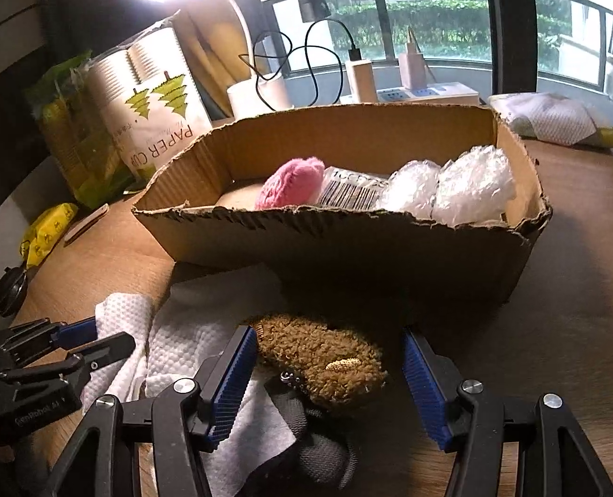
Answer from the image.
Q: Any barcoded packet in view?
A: Yes
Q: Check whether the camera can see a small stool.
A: No
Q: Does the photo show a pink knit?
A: Yes
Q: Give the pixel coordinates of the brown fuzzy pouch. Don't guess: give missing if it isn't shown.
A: (322, 360)
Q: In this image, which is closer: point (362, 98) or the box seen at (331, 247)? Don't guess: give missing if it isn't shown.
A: The box seen at (331, 247)
